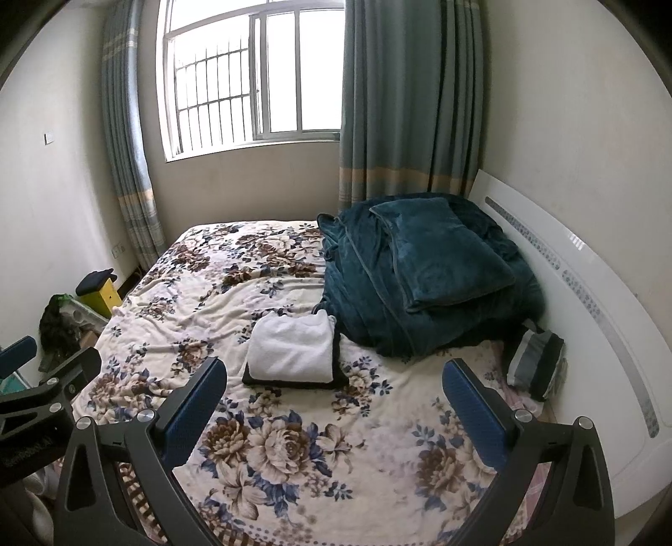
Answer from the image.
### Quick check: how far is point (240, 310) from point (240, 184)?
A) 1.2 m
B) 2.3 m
A

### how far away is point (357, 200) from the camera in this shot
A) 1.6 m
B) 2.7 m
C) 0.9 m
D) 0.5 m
A

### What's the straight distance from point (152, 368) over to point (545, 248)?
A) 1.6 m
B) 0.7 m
A

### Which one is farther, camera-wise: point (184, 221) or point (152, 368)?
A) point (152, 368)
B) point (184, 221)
B

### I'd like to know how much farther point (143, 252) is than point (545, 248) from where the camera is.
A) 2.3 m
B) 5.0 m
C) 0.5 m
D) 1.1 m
D

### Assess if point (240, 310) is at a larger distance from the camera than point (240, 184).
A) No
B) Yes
A

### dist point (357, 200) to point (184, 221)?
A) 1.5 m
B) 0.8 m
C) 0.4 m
A

